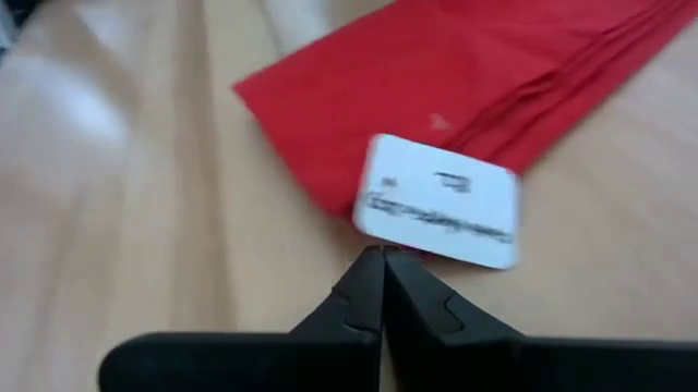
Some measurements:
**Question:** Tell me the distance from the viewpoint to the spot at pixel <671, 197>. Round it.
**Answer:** 11 centimeters

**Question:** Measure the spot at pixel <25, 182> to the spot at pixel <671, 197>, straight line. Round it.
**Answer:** 28 centimeters

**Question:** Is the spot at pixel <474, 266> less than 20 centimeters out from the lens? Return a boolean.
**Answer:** True

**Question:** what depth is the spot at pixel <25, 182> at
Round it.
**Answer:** 18 centimeters

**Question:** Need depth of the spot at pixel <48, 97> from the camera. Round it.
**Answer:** 24 centimeters

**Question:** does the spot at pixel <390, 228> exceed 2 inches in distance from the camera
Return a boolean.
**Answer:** True

